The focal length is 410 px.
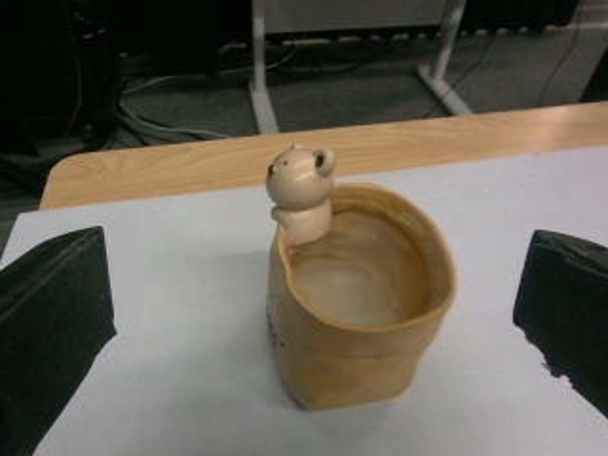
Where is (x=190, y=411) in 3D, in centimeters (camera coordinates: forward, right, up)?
(19.0, -5.3, -8.6)

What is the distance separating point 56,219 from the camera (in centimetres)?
27.2

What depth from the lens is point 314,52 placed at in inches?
77.51

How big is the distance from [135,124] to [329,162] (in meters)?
1.566

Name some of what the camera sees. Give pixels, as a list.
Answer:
- tan pen cup (360, 301)

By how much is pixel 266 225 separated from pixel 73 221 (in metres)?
0.133

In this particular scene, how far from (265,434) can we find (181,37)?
1612 millimetres

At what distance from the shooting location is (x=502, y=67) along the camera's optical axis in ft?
6.263

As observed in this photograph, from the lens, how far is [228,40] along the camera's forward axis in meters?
1.724

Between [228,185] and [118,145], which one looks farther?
[118,145]

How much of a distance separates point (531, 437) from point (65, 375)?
0.661 ft

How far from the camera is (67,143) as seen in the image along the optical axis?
1.291 metres

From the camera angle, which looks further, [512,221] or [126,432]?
[512,221]

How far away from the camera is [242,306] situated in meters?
0.232

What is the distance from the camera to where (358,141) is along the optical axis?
39.3cm

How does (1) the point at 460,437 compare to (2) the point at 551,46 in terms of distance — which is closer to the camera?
(1) the point at 460,437

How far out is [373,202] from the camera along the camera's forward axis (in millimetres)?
192

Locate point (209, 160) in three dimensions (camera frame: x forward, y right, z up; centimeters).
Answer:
(36.0, -8.4, 6.0)
